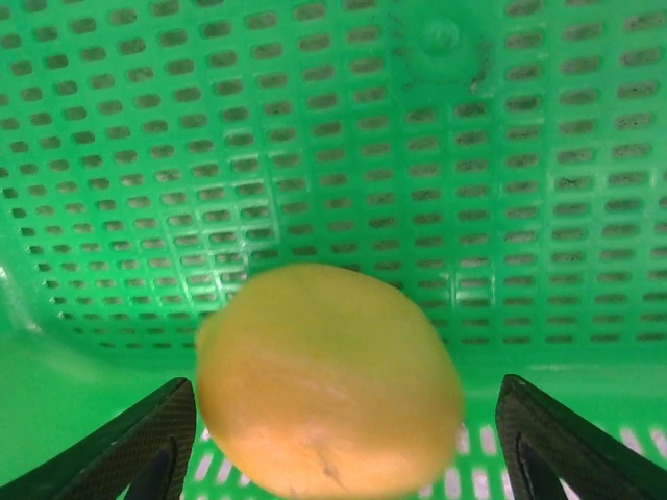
Q1. Tell me the distance from the camera to the yellow-orange fruit at 328,380.
A1. 3.4 inches

Q2. Roughly how far is the yellow-orange fruit at 328,380 from the green basket at 334,125 in the actual scene?
A2. 2.4 inches

Q3. For this image, is the green basket at 334,125 less than 2 inches away from the camera?
A3. No

Q4. How far is pixel 433,139 to pixel 614,322?
A4. 2.8 inches

